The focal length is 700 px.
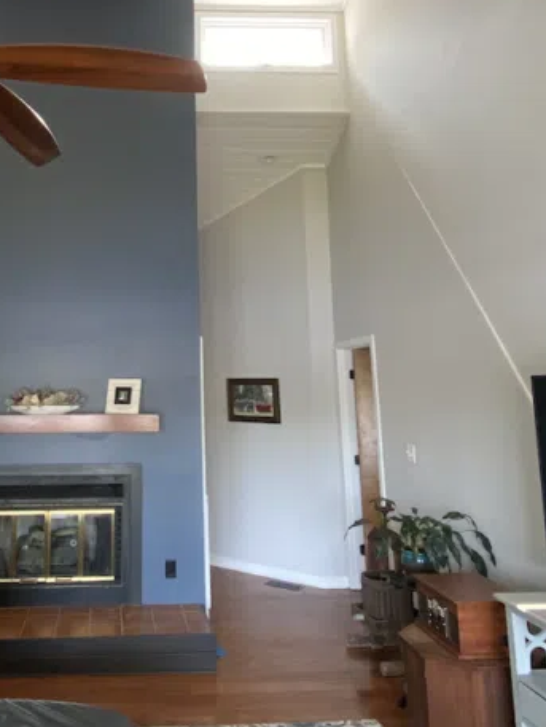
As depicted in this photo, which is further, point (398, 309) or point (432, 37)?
point (398, 309)

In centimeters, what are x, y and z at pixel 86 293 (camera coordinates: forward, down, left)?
(453, -49, 127)

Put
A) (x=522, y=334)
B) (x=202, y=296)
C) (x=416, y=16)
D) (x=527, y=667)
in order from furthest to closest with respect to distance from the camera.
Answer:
(x=202, y=296), (x=416, y=16), (x=522, y=334), (x=527, y=667)

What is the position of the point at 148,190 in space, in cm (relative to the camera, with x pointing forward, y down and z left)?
(465, -122, 87)

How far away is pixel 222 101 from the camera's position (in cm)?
510

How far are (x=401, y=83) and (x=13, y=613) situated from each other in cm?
404

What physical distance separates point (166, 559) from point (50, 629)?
85 cm

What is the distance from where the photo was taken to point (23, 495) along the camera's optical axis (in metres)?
4.33

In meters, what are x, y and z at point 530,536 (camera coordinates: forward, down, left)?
(3.61, 0.77, -1.15)

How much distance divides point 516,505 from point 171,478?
1.99 meters

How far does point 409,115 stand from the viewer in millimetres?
4355

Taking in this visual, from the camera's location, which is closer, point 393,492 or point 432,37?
point 432,37

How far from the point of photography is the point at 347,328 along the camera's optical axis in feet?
18.5

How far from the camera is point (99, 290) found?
14.9ft

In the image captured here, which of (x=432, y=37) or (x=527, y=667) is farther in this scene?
(x=432, y=37)

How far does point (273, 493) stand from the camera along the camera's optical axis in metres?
6.18

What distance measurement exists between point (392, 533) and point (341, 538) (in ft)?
6.27

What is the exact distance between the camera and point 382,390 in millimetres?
5035

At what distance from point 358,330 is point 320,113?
168cm

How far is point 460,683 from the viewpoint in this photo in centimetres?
300

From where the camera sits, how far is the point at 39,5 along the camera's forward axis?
14.6ft

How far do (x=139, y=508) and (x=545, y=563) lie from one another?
2262 mm

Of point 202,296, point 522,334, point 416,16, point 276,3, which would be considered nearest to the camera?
point 522,334
